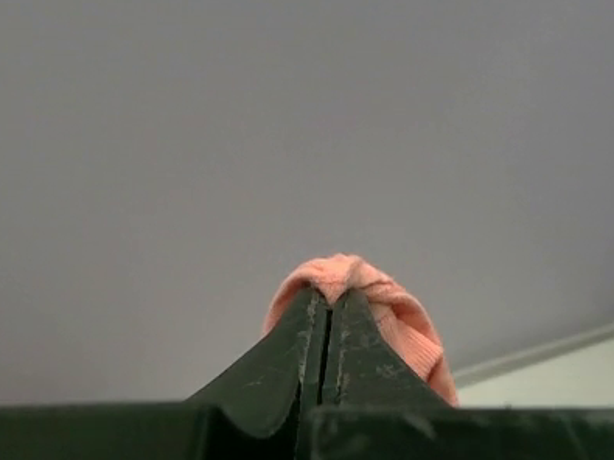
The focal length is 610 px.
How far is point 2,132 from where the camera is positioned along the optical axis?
0.57 m

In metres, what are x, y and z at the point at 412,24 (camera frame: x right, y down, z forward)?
(0.112, -0.217, 0.632)

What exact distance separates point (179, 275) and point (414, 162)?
0.31 metres

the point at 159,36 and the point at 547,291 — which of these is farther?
the point at 547,291

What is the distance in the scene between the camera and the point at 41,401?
0.75m

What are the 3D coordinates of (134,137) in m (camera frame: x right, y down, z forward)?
(-0.168, -0.091, 0.610)

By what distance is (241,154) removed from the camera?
2.150 feet

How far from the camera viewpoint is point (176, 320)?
744mm

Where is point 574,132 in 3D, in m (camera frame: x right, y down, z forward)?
(0.357, -0.130, 0.782)

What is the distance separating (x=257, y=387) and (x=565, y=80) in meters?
0.76

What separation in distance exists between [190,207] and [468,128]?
0.34m

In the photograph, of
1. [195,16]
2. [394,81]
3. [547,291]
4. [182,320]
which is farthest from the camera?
[547,291]

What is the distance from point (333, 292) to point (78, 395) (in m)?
0.71

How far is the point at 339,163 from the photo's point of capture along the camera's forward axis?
69.8 centimetres

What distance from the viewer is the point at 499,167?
77.3 cm

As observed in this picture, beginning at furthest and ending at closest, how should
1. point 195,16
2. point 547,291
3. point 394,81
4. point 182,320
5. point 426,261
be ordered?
point 547,291 → point 426,261 → point 182,320 → point 394,81 → point 195,16

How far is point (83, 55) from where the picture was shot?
1.822 feet

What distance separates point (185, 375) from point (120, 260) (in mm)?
198

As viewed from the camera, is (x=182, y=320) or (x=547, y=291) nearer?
(x=182, y=320)

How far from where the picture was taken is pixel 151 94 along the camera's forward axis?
0.59m

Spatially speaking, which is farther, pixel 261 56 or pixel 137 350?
pixel 137 350

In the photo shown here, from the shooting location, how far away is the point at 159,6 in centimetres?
55.2

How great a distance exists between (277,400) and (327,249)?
68.1 cm
